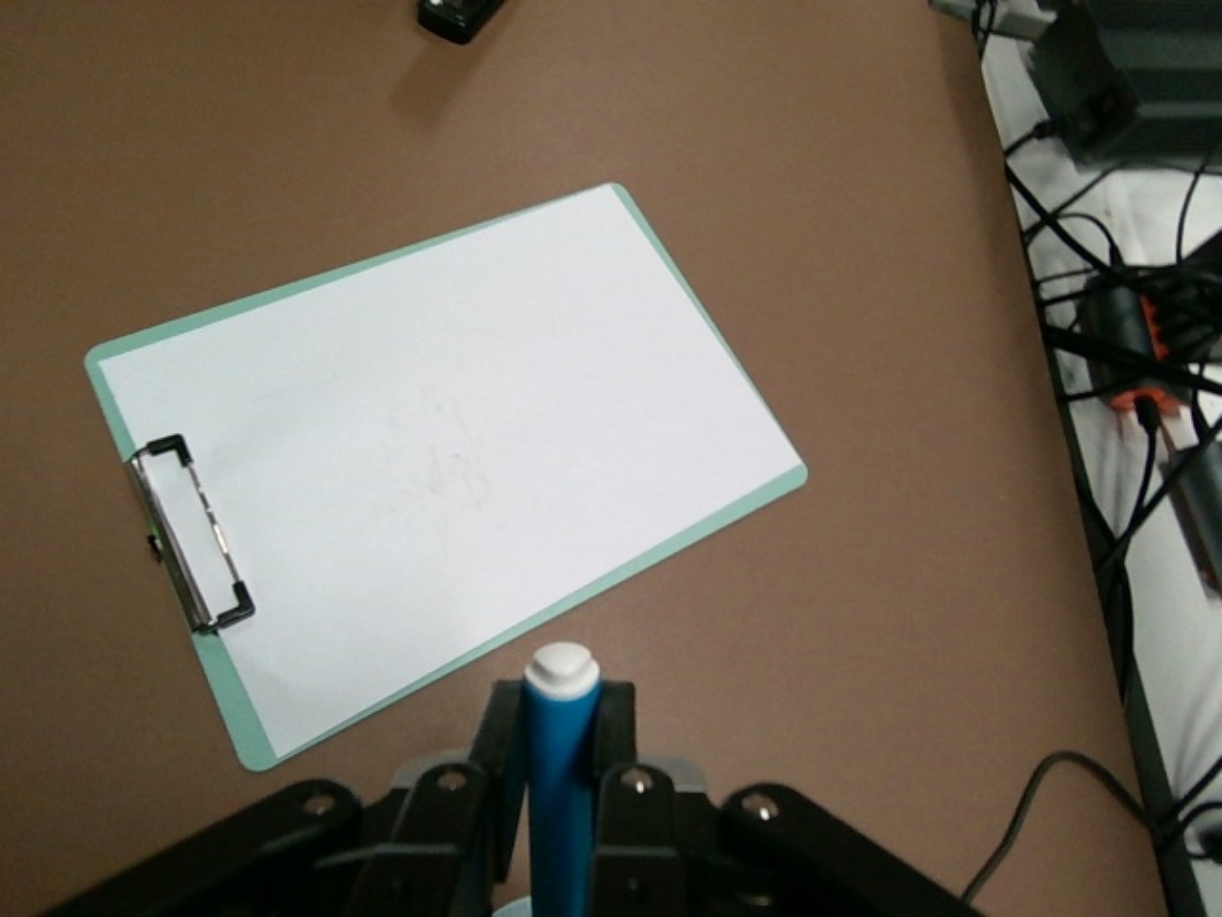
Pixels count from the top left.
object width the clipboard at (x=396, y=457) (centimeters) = 30.5
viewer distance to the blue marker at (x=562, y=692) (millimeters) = 140
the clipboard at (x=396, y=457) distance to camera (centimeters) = 36.7
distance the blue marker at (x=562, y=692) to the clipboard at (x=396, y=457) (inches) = 9.9
